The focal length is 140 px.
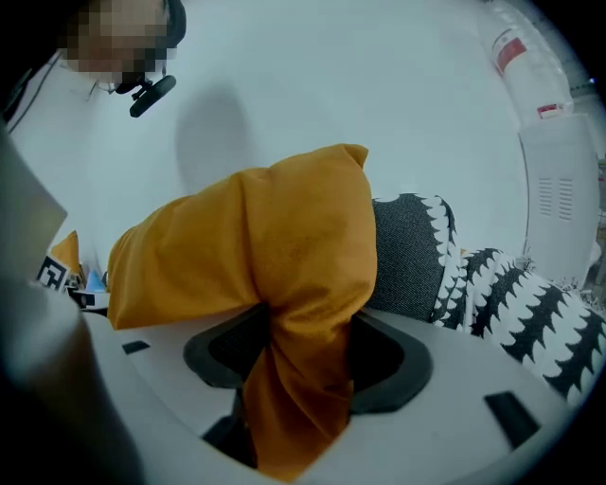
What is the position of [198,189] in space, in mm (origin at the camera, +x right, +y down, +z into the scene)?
(-224, -106, 254)

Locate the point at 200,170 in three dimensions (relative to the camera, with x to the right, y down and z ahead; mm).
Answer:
(-218, -147, 244)

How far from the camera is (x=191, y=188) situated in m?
0.26

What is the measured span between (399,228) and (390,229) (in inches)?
0.48

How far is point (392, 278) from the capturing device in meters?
0.16

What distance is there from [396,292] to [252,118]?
1.193 ft

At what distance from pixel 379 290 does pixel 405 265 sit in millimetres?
46

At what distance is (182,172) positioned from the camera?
25.0 cm

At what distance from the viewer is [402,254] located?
0.519 ft

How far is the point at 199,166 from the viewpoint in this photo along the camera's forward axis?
9.55 inches

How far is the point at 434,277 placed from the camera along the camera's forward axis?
5.73 inches

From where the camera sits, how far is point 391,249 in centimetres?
16.3

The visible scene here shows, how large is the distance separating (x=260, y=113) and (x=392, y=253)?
320 mm

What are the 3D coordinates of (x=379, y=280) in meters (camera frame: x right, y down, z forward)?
(0.091, 0.050, 0.159)

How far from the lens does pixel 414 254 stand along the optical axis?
0.509ft

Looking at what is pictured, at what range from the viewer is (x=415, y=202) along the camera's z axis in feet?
0.57
